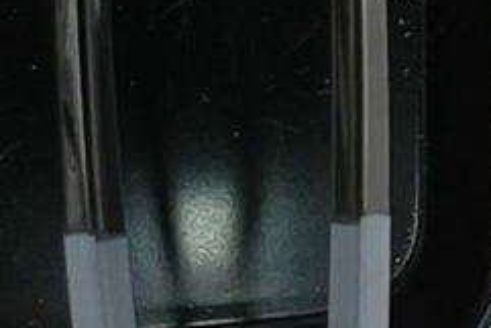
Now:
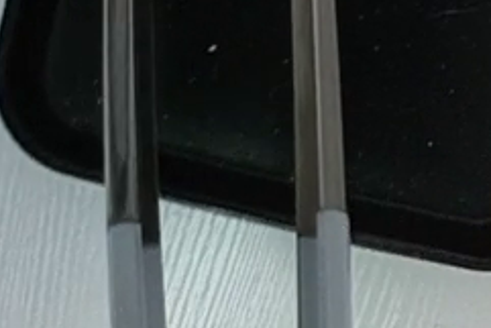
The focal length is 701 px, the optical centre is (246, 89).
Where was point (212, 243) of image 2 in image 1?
out of view
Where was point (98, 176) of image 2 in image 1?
out of view
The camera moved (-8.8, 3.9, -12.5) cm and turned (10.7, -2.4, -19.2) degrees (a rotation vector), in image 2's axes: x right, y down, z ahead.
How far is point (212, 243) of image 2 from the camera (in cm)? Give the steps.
Same point in image 1: out of view, so can't triangulate
Depth by eye ≈ 28.8 cm
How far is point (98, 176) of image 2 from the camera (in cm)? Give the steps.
Same point in image 1: out of view, so can't triangulate
Depth by eye ≈ 26.1 cm
